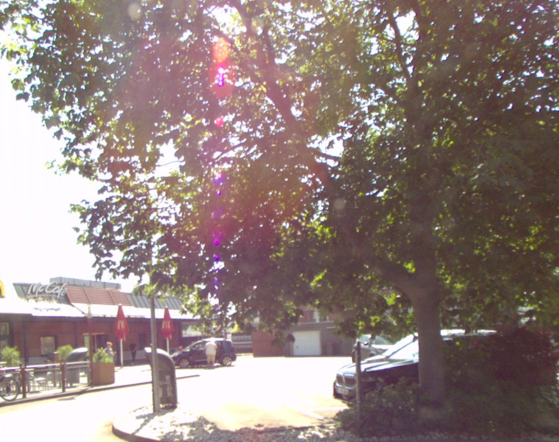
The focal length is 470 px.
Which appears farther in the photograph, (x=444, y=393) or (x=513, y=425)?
(x=444, y=393)

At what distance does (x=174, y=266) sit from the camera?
7.55 metres

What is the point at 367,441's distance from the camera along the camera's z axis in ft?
22.3

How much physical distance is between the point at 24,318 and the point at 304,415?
1852cm

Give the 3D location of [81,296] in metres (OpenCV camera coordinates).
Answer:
(-12.77, 4.58, 28.38)

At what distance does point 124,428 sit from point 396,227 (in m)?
6.32

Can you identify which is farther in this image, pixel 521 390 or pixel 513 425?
pixel 521 390

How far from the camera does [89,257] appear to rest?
7503mm

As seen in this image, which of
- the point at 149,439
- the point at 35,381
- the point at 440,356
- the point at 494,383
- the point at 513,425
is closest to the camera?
the point at 513,425

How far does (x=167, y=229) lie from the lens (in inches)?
332

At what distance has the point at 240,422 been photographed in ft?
31.0

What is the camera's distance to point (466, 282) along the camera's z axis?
8.98 metres

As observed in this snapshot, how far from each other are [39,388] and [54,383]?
0.79m

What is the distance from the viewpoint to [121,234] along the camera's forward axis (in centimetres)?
871

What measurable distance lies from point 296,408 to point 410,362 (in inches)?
167

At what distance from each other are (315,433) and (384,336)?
2432mm

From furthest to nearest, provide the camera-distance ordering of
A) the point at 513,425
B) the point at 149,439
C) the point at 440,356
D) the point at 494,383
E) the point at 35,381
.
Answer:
the point at 35,381
the point at 494,383
the point at 440,356
the point at 149,439
the point at 513,425

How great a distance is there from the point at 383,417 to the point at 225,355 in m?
20.5

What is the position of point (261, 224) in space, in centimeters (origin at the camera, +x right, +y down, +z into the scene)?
(-31, 7, 729)

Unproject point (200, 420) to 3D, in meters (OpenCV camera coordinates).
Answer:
(-1.67, 4.14, 9.10)

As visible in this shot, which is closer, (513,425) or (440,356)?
(513,425)

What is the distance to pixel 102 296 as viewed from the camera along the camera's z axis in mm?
30185

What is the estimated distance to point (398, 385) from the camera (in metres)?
8.90
